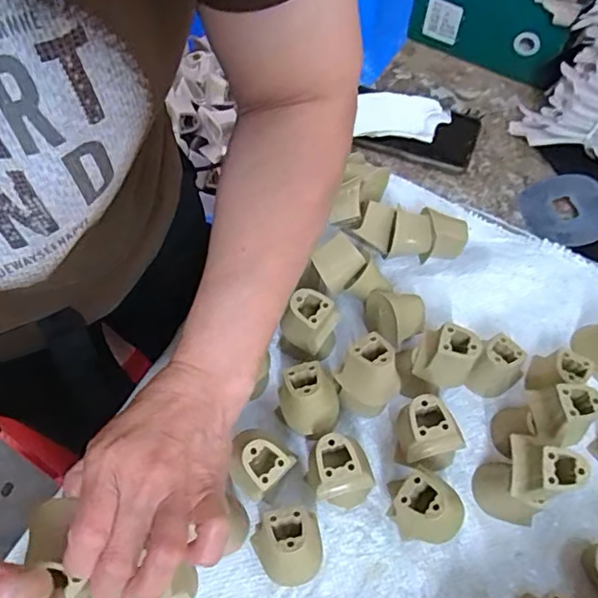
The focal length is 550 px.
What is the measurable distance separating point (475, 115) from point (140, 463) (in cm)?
53.6

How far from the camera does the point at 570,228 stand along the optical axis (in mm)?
546

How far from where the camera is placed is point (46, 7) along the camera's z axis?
0.20 m

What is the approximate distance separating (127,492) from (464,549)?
0.893 ft

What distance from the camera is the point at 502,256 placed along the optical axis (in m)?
0.53

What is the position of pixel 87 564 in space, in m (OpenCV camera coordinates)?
(-0.100, 0.126, 0.248)

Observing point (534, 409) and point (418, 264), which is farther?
point (418, 264)

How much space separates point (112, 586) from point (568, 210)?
0.52m

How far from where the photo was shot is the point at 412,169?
0.59 meters

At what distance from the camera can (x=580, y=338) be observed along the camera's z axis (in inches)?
19.28

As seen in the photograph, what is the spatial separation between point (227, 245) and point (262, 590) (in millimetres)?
257

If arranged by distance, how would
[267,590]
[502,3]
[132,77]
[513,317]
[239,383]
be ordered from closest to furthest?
[132,77], [239,383], [267,590], [513,317], [502,3]

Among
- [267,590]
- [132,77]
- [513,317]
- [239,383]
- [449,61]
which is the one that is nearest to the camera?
[132,77]

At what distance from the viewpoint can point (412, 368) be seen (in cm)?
44.0

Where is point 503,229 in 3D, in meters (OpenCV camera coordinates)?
(0.195, -0.066, 0.546)

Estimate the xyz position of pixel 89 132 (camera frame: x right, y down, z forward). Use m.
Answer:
(-0.093, -0.073, 0.241)

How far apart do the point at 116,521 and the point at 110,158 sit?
175 mm

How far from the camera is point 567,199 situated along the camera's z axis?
0.57 metres

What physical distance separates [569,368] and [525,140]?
26.4 cm

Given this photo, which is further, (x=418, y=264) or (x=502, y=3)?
(x=502, y=3)

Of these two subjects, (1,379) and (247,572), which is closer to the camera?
(247,572)

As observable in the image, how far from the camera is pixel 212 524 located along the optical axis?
260 millimetres

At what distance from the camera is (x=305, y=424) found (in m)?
0.41
